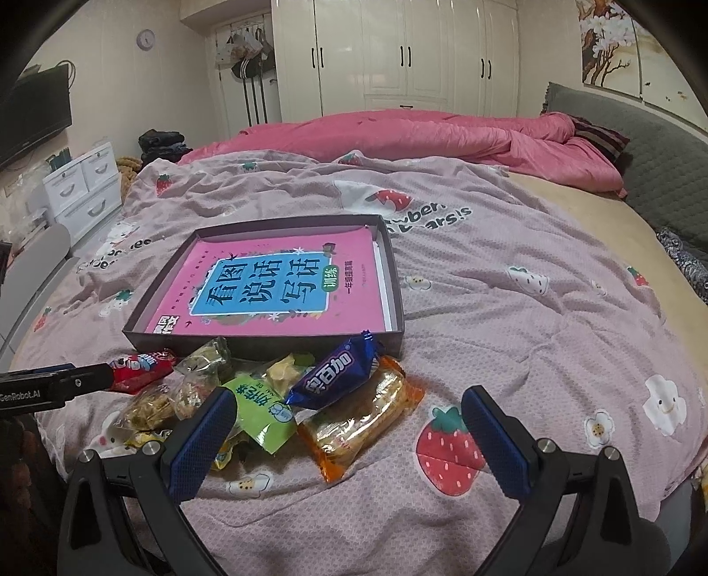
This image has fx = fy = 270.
Q1. To get to the orange packet at (362,420) in this view, which way must the mauve strawberry-print cover at (531,332) slide, left or right?
A1. Left

Q2. Tell me if the pink book is up or down from the green packet at (260,410) in this photo.
A2. Up

Q3. To get to the shallow dark box at (395,284), must the green packet at (260,410) move right or left in the picture?
A3. Right

Q4. In the wrist camera image, does the pink book need to be moved right or left to be at the shallow dark box at (395,284)?
A4. Right

